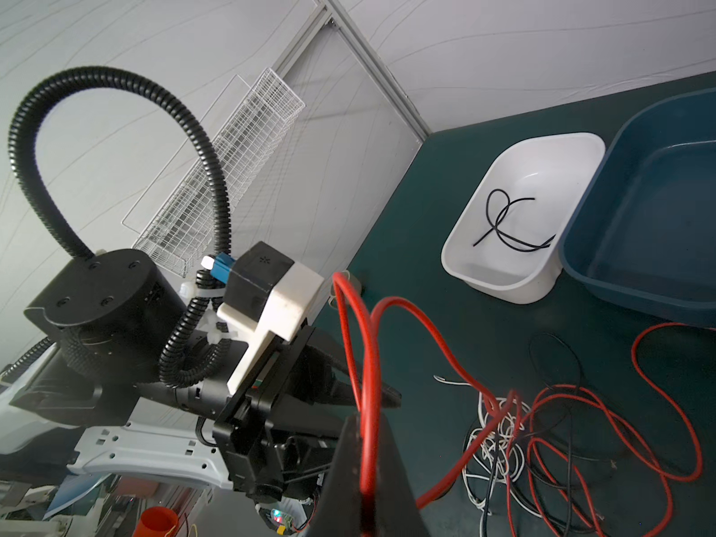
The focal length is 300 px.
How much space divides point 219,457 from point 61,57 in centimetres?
65.6

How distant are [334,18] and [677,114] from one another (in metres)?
0.672

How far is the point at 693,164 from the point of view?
34.4cm

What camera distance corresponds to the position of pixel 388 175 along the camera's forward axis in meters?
0.862

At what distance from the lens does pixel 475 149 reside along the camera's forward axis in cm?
67.2

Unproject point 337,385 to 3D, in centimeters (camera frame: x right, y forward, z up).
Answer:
(-1.7, 25.8, -9.2)

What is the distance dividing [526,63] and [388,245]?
43.0 centimetres

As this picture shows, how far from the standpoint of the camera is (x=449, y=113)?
77.1cm

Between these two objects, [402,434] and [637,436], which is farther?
[402,434]

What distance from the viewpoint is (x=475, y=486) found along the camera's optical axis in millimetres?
351

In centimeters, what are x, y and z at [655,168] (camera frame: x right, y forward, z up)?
(38.2, 37.1, 12.0)

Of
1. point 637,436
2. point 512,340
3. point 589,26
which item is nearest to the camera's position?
point 637,436

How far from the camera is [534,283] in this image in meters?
0.365

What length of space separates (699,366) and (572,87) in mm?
480

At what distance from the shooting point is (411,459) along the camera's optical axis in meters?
0.421

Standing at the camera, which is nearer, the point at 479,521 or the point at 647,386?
the point at 647,386

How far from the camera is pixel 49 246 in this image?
1.805 ft

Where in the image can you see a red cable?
(368, 372)
